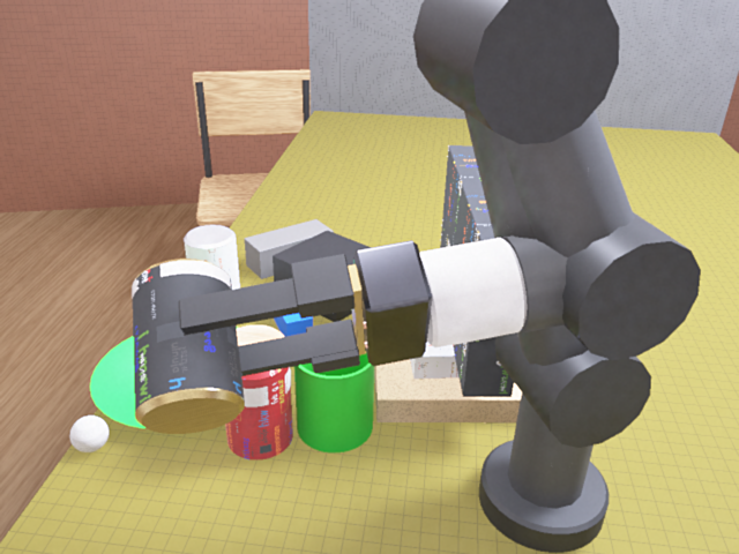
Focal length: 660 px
depth at the point at x=704, y=53:
175.7 cm
depth at the mug at x=335, y=406:
71.9 cm
depth at the ball at x=89, y=434:
72.5 cm
